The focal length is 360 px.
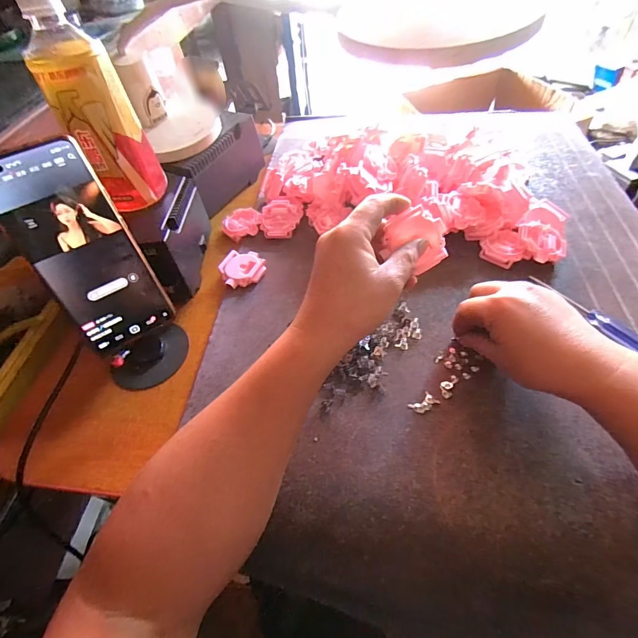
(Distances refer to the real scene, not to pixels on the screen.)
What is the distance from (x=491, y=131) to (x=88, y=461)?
709 mm

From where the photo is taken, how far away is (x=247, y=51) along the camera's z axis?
90.0cm

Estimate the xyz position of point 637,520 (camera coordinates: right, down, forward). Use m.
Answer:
(0.223, 0.141, 0.253)

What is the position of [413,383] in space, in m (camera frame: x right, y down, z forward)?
(0.086, 0.059, 0.331)

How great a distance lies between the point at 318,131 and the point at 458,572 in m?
0.68

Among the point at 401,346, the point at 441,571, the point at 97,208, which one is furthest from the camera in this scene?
the point at 401,346

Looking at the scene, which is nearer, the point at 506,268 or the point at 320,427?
the point at 320,427

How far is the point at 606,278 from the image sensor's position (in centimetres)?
39.0

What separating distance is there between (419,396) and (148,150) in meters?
0.37

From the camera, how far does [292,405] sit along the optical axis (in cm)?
25.4

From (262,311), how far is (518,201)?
12.66 inches

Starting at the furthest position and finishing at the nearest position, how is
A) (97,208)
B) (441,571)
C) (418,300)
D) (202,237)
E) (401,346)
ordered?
(202,237), (418,300), (401,346), (97,208), (441,571)

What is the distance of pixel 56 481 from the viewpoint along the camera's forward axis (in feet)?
1.01

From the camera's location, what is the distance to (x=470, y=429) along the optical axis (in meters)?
0.30

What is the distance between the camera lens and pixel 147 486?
0.761 feet

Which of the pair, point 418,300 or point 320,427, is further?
point 418,300

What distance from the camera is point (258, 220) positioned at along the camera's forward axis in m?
0.48

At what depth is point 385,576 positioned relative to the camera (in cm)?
26.0

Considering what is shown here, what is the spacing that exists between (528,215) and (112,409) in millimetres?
501

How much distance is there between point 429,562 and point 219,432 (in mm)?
174

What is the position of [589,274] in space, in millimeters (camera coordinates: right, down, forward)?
(298, -49, 396)

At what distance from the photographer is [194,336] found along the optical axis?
393mm

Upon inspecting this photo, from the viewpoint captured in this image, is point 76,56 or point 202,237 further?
point 202,237
